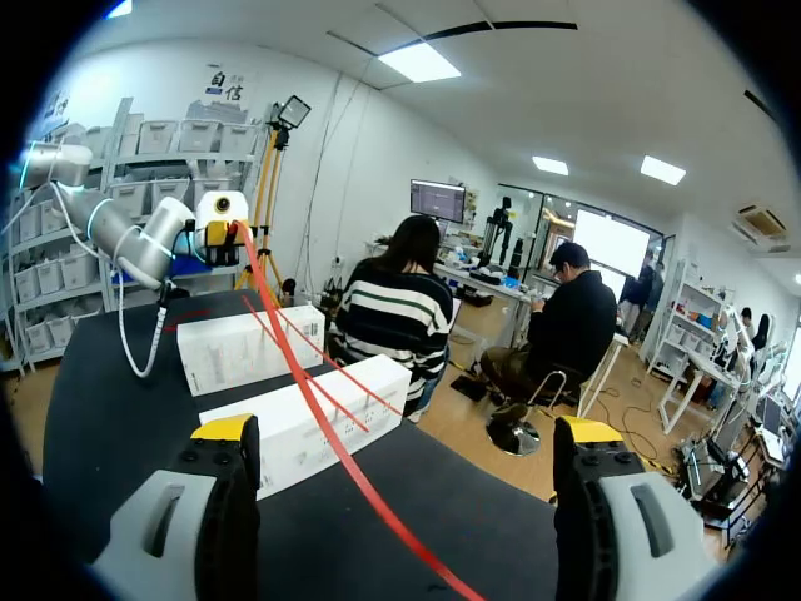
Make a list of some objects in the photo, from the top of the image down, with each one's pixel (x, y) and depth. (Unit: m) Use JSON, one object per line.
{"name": "yellow tripod", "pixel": [270, 167], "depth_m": 1.812}
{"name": "computer monitor", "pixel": [438, 200], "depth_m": 2.375}
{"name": "white projection screen", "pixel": [618, 246], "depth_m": 1.411}
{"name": "white desk", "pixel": [518, 308], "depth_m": 1.674}
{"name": "white cardboard box", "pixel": [218, 354], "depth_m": 0.339}
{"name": "black stool", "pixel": [508, 428], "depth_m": 1.427}
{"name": "white cardboard box", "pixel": [293, 447], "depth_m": 0.235}

